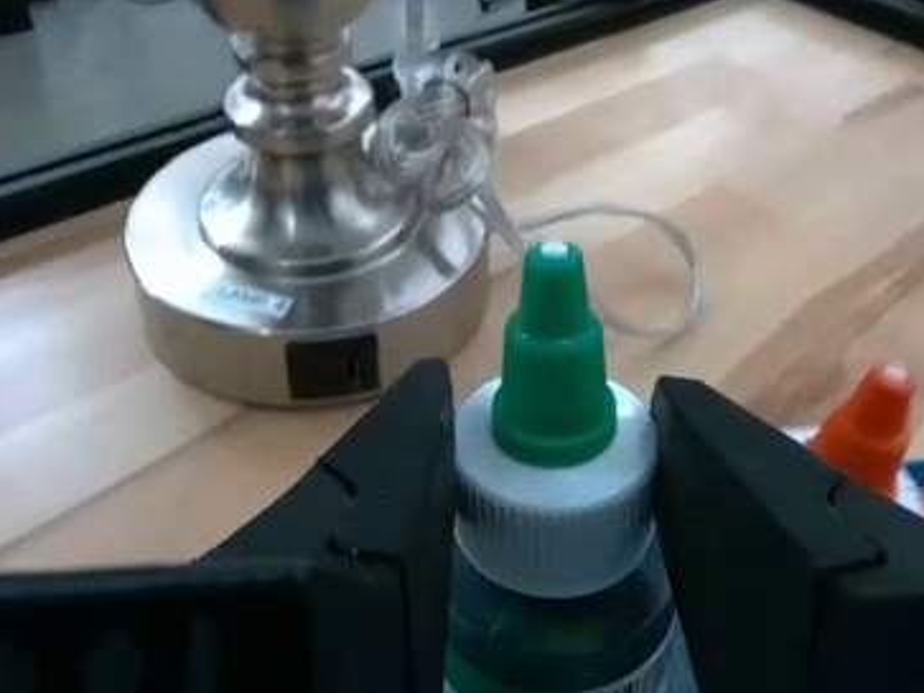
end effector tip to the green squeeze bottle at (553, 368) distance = 1.8 centimeters
